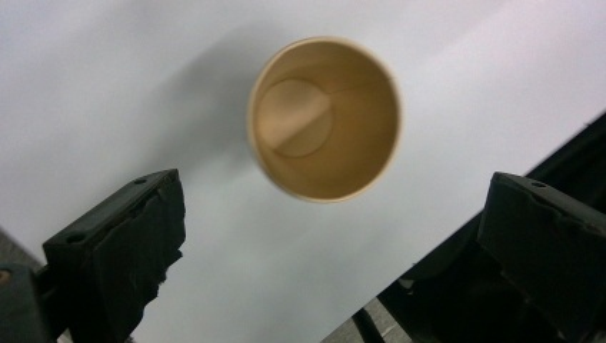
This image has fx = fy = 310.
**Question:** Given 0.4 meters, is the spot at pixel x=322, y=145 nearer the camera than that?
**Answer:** Yep

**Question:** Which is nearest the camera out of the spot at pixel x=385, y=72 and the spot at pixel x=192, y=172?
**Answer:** The spot at pixel x=385, y=72

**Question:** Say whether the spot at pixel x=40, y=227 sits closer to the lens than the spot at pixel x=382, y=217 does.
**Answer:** Yep

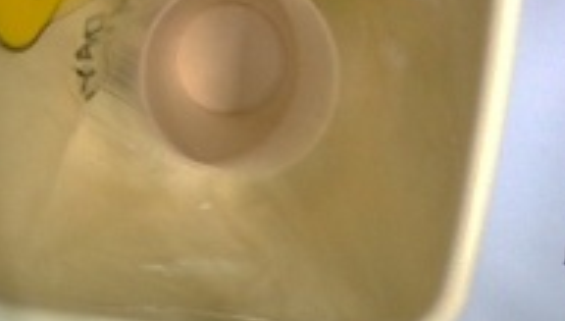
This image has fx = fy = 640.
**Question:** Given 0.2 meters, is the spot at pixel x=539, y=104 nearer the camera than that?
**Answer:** Nope

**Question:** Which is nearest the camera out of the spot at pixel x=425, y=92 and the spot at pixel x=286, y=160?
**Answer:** The spot at pixel x=425, y=92

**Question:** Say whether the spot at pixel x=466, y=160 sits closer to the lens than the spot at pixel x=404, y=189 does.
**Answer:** Yep

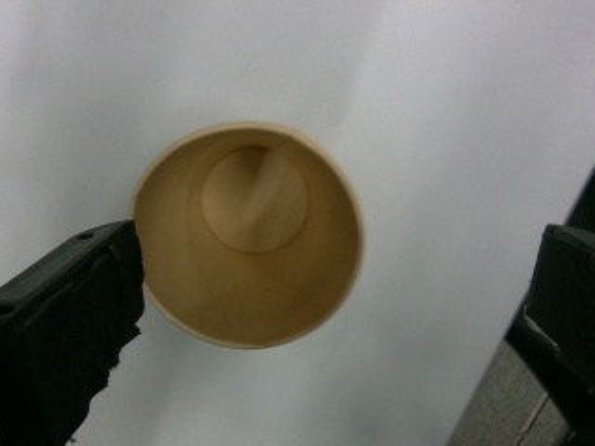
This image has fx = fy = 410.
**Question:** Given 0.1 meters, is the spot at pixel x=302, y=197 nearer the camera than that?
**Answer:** Nope

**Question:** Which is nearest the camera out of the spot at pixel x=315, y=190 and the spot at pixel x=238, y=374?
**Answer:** The spot at pixel x=315, y=190

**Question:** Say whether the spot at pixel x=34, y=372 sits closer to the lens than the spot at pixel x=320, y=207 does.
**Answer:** Yep

